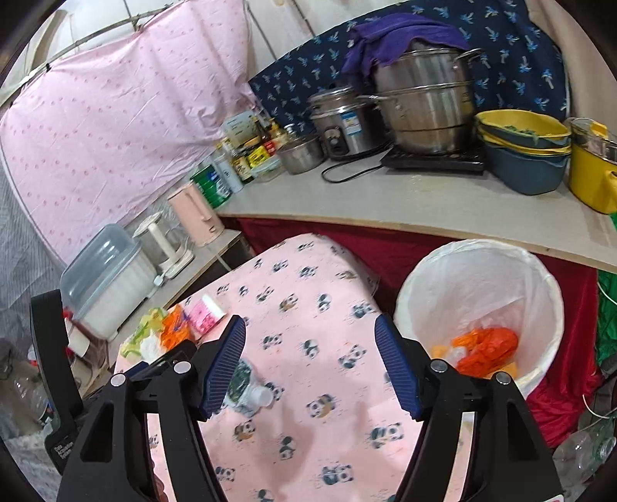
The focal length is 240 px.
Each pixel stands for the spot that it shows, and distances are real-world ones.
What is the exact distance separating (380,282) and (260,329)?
455 mm

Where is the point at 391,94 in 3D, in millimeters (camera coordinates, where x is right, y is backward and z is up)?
(185, -427, 374)

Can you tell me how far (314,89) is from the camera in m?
0.903

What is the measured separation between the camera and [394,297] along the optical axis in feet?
2.457

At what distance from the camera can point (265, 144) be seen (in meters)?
1.102

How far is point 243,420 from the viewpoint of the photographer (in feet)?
0.895

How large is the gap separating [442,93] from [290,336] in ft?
1.899

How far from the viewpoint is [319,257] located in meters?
0.474

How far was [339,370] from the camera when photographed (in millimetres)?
286

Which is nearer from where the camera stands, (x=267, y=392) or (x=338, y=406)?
(x=338, y=406)

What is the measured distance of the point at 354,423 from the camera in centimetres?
22.3

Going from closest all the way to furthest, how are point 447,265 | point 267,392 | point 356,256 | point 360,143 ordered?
point 267,392
point 447,265
point 356,256
point 360,143

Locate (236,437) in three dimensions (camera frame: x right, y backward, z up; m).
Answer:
(-0.102, -0.253, -0.247)

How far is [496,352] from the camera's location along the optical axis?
29.8 centimetres

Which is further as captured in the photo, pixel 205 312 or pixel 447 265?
pixel 205 312

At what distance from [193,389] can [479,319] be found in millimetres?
516

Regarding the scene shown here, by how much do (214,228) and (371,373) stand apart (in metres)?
0.815

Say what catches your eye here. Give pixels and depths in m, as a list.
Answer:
- white-lined trash bin (478, 294): 0.367 m
